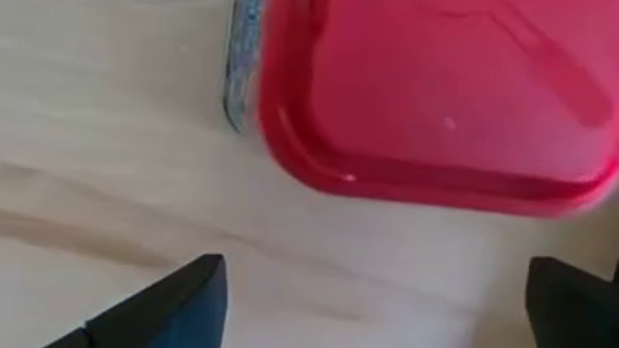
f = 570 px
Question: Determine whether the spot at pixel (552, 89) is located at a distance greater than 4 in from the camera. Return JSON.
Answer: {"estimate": false}

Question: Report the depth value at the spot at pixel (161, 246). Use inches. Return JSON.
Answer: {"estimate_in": 5.5}

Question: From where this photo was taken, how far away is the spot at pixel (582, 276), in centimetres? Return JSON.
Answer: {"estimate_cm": 9.4}

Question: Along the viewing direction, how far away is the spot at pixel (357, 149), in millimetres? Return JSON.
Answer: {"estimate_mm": 62}

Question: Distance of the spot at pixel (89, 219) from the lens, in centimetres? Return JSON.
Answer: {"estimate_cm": 13.5}

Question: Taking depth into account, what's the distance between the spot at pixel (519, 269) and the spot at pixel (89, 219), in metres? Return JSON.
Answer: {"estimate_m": 0.114}

